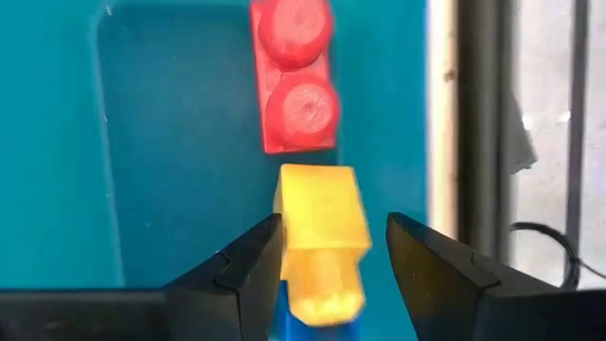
The lateral move that lines the hand up with the yellow brick is 0.6 cm left.
In the wrist camera image, the vertical offset of the yellow brick from the gripper's pointing line is 0.7 cm up.
